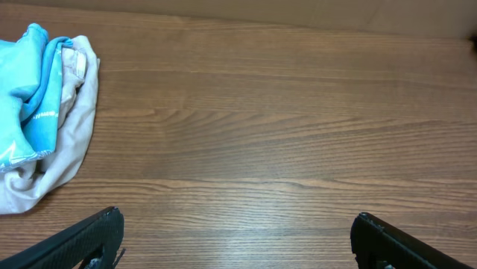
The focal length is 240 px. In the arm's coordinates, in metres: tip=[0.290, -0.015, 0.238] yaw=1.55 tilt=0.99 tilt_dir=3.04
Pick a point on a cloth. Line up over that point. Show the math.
Cloth: at (30, 57)
Going straight down, the gripper lands at: (213, 259)
Error right in the picture ≈ -0.263 m
Error up in the picture ≈ 0.233 m
Picture right, in the arm's axes = (cos(yaw), sin(yaw)) = (cos(1.55), sin(1.55)) = (0.021, 1.000)
Picture up, in the arm's axes = (-sin(yaw), cos(yaw)) = (-1.000, 0.021)
Move = error right × picture right + error up × picture up = -0.263 × (0.021, 1.000) + 0.233 × (-1.000, 0.021) = (-0.239, -0.258) m
New position = tip + move = (0.290, -0.015) + (-0.239, -0.258) = (0.051, -0.273) m
Distance to move = √((-0.239)² + (-0.258)²) = 0.352 m
Lined up before moving (within 0.02 m)? 0.352 ≥ 0.02, so no
